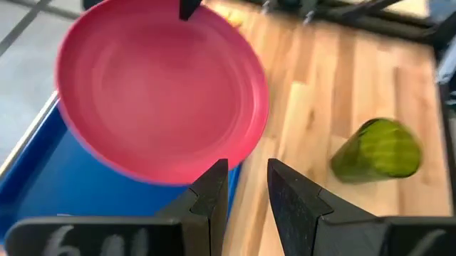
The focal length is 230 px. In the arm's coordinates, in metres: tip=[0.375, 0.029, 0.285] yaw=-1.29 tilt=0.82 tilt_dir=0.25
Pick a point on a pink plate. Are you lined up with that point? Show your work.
Pink plate: at (162, 86)
Where the gripper would land if lowered straight down: (229, 224)
Gap right in the image ≈ -0.093 m
Gap up in the image ≈ 0.152 m
Image right, in the arm's axes = (cos(yaw), sin(yaw)) = (cos(-1.29), sin(-1.29)) = (0.277, -0.961)
Image up, in the arm's axes = (-sin(yaw), cos(yaw)) = (0.961, 0.277)
Move = gap right × image right + gap up × image up = -0.093 × (0.277, -0.961) + 0.152 × (0.961, 0.277) = (0.120, 0.131) m
Target = tip + move = (0.375, 0.029) + (0.120, 0.131) = (0.495, 0.160) m
Distance to move = √(0.120² + 0.131²) = 0.178 m
Lined up (within 0.02 m)? 0.178 ≥ 0.02, so no
